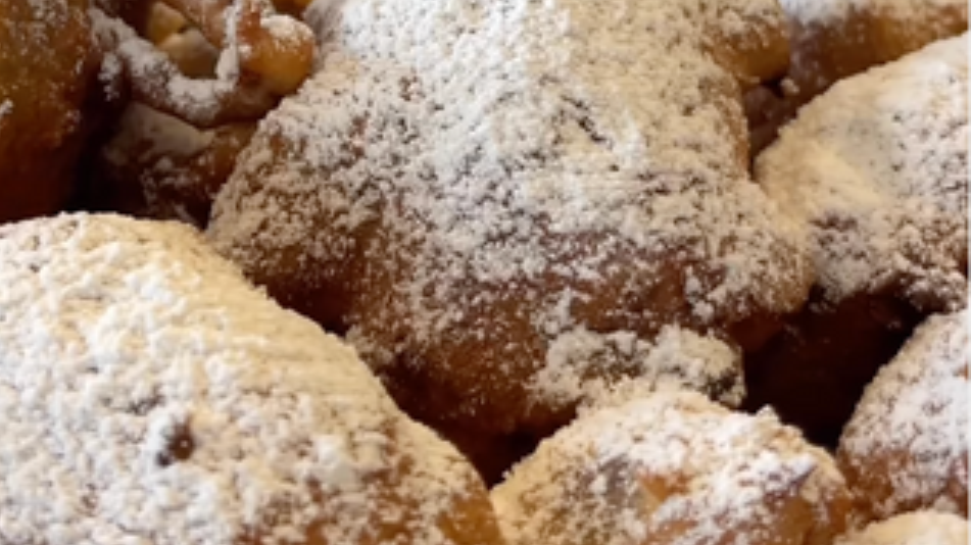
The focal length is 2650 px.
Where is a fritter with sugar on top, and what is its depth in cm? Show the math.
Pixel: (531, 169)
Endpoints: (304, 310), (776, 10)
Span in the image = √((776 − 304)² + (310 − 10)²) = 559 px
Physical span ≈ 8.0 cm
Distance from the camera = focal length × physical span ÷ span in the image = 2650 × 8.0 ÷ 559 = 37.9 cm
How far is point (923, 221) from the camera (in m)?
0.386
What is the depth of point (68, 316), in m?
0.344
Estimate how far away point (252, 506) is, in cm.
32.7
